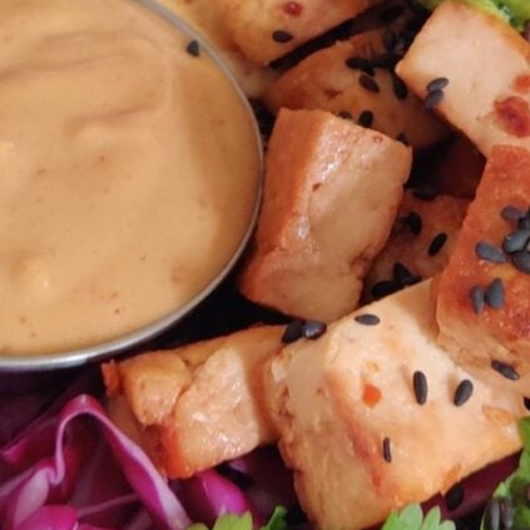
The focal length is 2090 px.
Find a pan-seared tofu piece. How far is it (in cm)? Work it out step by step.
Pixel: (384, 415)
Opposite edges: (281, 436), (506, 387)
Span in pixels = √((506 − 281)² + (436 − 387)²) = 230 px
Actual span ≈ 2.7 cm
Distance from the camera = focal length × actual span ÷ span in pixels = 2090 × 2.7 ÷ 230 = 24.5 cm
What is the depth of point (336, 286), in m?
0.262
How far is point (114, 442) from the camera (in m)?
0.252
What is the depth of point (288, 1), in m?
0.280
